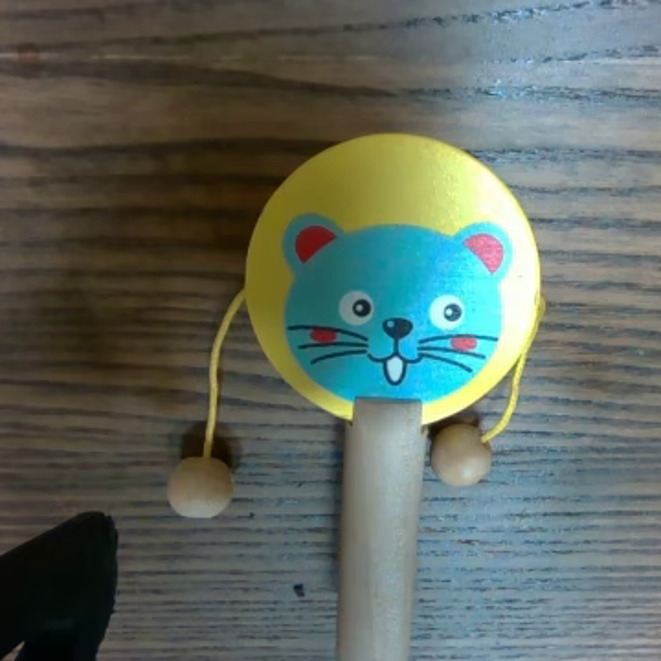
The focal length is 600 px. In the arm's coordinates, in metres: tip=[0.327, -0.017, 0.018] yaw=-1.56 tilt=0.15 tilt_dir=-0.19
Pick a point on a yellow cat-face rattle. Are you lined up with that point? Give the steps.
Yellow cat-face rattle: at (392, 292)
Where the gripper would land: (395, 504)
Gap right in the picture ≈ -0.002 m
Gap up in the picture ≈ 0.037 m
Picture right, in the arm's axes = (cos(yaw), sin(yaw)) = (cos(-1.56), sin(-1.56)) = (0.011, -1.000)
Picture up, in the arm's axes = (-sin(yaw), cos(yaw)) = (1.000, 0.011)
Move = gap right × picture right + gap up × picture up = -0.002 × (0.011, -1.000) + 0.037 × (1.000, 0.011) = (0.037, 0.002) m
Goal = tip + move = (0.327, -0.017) + (0.037, 0.002) = (0.364, -0.015) m
Length of the move = √(0.037² + 0.002²) = 0.037 m
Lined up (within 0.02 m)? 0.037 ≥ 0.02, so no
